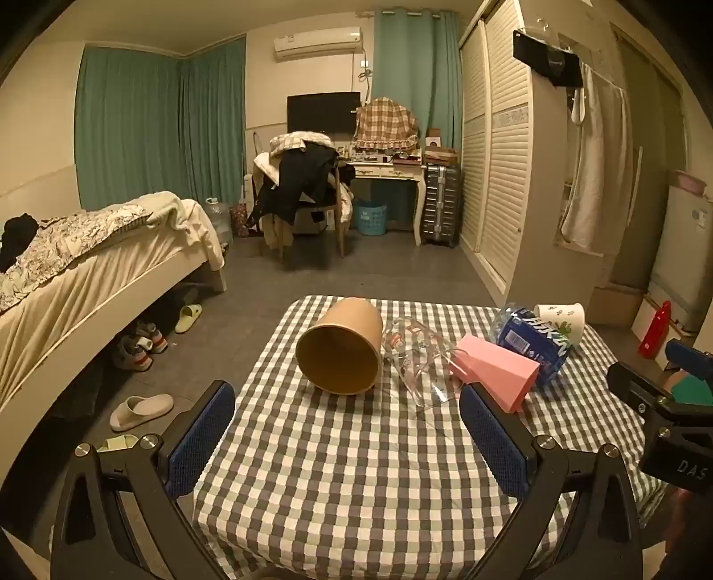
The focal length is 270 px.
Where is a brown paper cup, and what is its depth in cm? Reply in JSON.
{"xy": [338, 353], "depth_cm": 33.2}
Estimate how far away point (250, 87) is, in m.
2.19
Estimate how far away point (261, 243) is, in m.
2.39
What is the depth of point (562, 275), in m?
1.10
